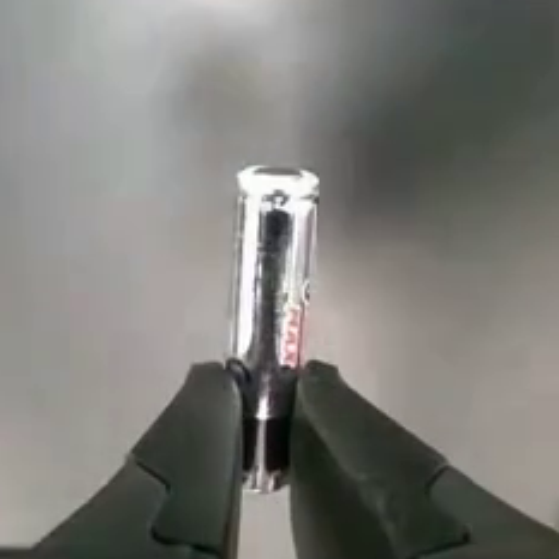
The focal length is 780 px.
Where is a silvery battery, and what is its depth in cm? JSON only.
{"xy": [272, 308], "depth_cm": 10.0}
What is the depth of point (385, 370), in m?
0.149
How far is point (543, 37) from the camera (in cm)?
12.3
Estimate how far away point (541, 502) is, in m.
0.150
